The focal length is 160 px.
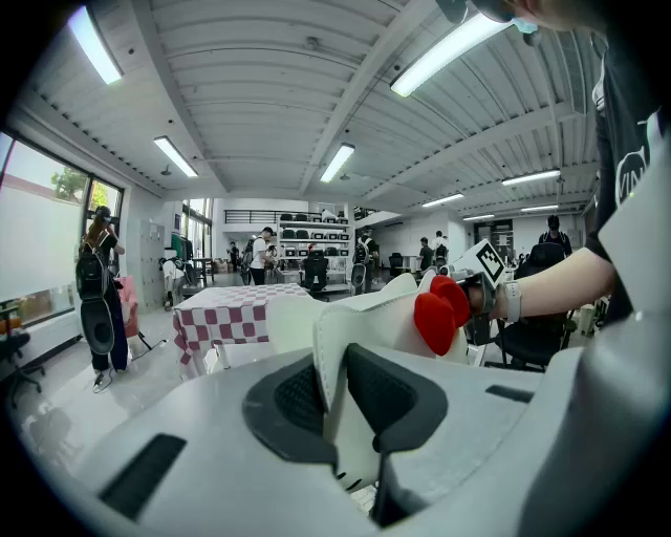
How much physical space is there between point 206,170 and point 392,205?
540.3 cm

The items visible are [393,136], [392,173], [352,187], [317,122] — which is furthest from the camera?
[352,187]

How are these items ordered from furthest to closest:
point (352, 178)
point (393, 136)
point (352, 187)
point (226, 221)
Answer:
point (226, 221) > point (352, 187) > point (352, 178) > point (393, 136)

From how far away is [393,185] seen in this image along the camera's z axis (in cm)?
354.7

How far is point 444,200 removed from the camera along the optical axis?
3.474 meters

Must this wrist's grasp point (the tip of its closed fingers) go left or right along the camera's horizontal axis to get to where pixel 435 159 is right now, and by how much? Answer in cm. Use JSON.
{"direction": "right", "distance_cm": 183.7}

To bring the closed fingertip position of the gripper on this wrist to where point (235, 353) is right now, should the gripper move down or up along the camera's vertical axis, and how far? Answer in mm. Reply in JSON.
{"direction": "down", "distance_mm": 434}

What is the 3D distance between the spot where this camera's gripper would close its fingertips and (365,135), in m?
2.888

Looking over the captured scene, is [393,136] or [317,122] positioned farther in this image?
[393,136]

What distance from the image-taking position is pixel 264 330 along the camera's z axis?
0.823 m

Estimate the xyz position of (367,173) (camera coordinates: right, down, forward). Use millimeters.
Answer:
(700, -2171, 3311)

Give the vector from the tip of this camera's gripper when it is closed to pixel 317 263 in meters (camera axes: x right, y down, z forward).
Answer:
(-0.420, -0.130, 3.137)

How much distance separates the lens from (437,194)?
4067 millimetres

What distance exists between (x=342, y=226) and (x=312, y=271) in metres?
1.704

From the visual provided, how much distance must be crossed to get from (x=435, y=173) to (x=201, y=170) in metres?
5.082

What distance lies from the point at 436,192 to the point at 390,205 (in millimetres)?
1590

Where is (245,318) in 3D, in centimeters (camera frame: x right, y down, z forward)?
(-50.0, 27.9, 77.7)

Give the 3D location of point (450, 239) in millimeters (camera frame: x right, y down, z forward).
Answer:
(4022, -991, 4898)

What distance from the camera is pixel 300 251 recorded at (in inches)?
155.35

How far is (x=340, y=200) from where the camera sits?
462.6 centimetres

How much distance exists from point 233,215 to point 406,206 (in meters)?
7.049

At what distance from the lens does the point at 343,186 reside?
13.223 feet

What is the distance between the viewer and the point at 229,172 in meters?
2.772

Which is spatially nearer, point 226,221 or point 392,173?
point 392,173

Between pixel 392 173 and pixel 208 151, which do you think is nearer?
pixel 208 151

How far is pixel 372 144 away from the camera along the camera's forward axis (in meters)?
2.243

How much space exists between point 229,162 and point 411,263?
6295 millimetres
